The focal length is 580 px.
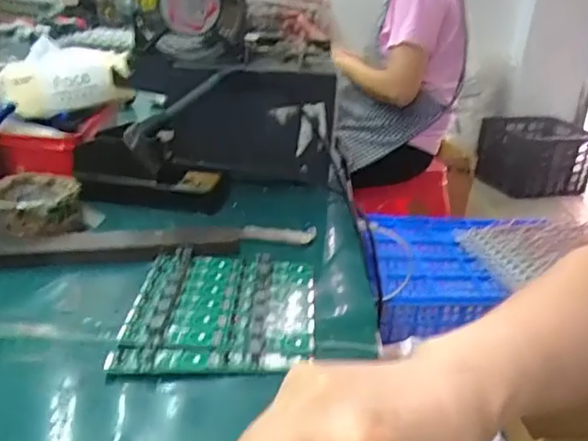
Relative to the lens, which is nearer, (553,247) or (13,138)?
(13,138)

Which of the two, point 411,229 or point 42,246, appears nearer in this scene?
point 42,246

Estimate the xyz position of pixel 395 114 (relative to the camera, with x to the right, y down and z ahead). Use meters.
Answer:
(0.272, -0.281, 1.535)

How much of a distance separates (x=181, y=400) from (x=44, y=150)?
0.370 meters

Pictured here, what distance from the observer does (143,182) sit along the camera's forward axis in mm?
612

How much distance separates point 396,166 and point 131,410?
52.63 inches

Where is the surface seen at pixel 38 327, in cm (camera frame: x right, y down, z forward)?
(-18.2, 7.6, 42.2)

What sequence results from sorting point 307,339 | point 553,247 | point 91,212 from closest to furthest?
point 307,339, point 91,212, point 553,247

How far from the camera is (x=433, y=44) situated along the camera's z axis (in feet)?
5.378

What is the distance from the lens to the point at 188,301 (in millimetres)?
459

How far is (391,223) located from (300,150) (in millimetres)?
694

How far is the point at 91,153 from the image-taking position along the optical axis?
60.1 centimetres

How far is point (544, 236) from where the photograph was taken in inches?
52.35

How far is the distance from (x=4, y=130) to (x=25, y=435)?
39.3cm

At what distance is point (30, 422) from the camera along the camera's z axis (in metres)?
0.338

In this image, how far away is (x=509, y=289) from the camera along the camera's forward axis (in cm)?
116.7

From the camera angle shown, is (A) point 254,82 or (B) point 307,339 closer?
(B) point 307,339

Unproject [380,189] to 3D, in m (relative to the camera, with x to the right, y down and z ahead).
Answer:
(0.242, -0.085, 1.616)

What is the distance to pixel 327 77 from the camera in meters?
0.658

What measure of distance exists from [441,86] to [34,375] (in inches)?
52.90

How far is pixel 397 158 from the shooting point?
159.1cm

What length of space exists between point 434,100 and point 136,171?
1.092 meters

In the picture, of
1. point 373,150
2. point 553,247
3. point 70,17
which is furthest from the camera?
point 70,17
